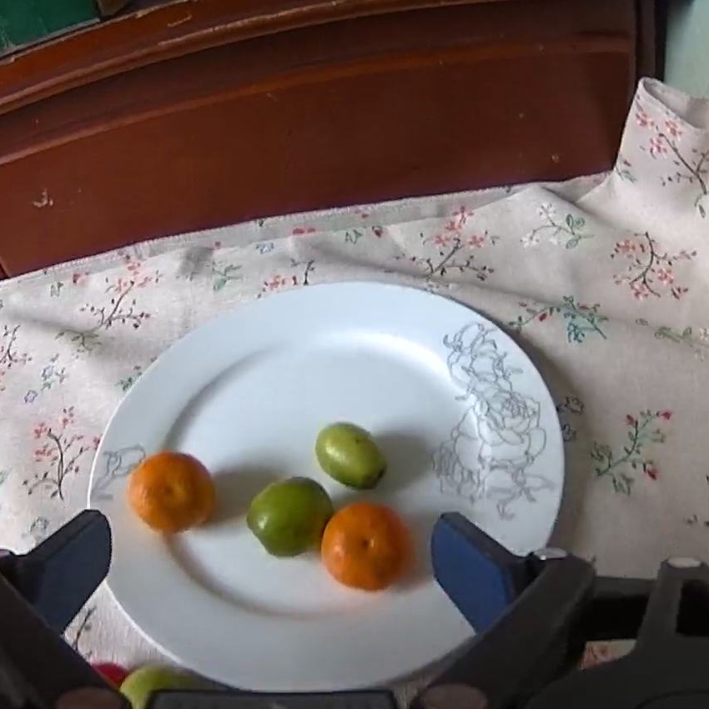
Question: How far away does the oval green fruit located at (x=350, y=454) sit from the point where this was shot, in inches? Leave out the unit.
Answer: 9.4

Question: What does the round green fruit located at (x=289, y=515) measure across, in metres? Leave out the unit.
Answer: 0.029

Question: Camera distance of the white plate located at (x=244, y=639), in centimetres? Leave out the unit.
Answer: 21.3

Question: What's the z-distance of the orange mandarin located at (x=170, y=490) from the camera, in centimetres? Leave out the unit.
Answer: 24.1

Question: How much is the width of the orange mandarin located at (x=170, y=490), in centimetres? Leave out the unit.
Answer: 3.6

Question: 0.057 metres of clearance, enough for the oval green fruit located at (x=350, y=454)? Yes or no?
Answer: yes

